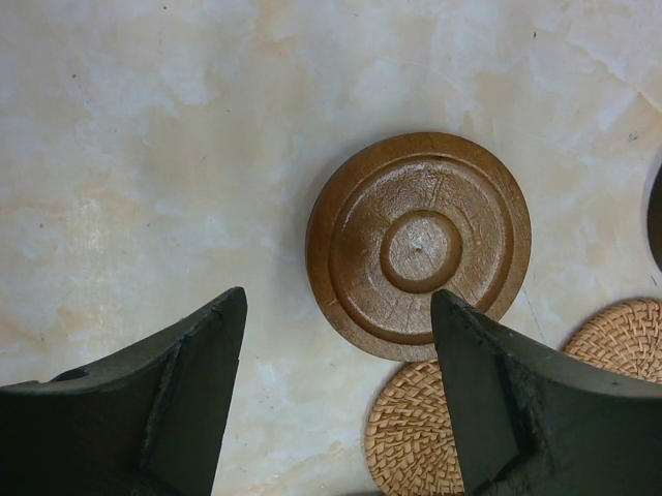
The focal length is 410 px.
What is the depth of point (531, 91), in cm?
19.0
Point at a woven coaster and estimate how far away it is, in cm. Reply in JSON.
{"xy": [410, 443], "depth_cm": 21.5}
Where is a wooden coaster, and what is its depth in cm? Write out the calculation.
Location: (424, 214)
Opposite edges: (318, 302), (515, 183)
Size in the image = sqrt((515 - 318)**2 + (302 - 183)**2) = 230 px
Real size ~ 10.9 cm
Distance from the camera = focal length * real size / size in the image = 410 * 10.9 / 230 = 19.4 cm
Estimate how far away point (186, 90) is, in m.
0.167
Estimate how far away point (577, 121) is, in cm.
19.7
